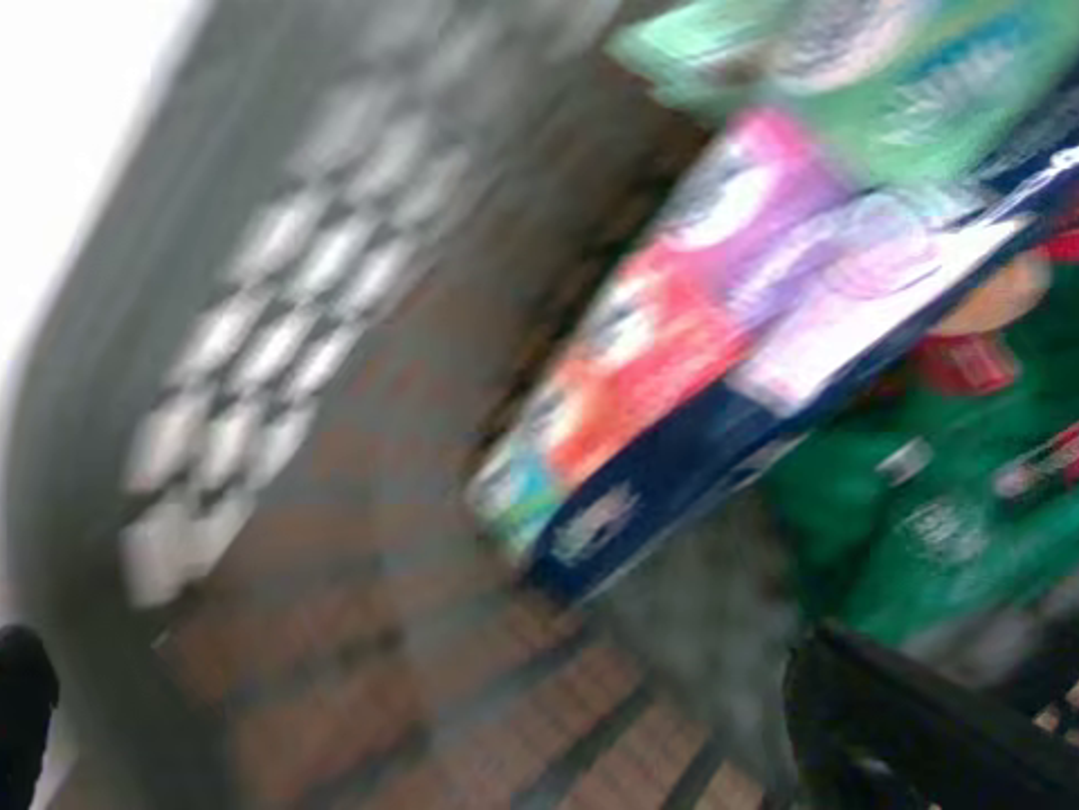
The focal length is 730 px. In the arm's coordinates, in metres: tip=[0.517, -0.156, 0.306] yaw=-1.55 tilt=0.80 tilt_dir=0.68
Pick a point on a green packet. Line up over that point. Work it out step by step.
Green packet: at (978, 496)
Spot straight below the gripper: (757, 564)
Offset right in the image ≈ 0.077 m
Offset up in the image ≈ 0.027 m
Image right, in the arm's axes = (cos(yaw), sin(yaw)) = (cos(-1.55), sin(-1.55)) = (0.021, -1.000)
Image up, in the arm's axes = (-sin(yaw), cos(yaw)) = (1.000, 0.021)
Move = offset right · image right + offset up · image up = 0.077 · (0.021, -1.000) + 0.027 · (1.000, 0.021) = (0.029, -0.076) m
Goal = tip + move = (0.517, -0.156) + (0.029, -0.076) = (0.546, -0.232) m
Distance to move = √(0.029² + (-0.076)²) = 0.081 m
Lined up already (within 0.02 m)? 0.081 ≥ 0.02, so no
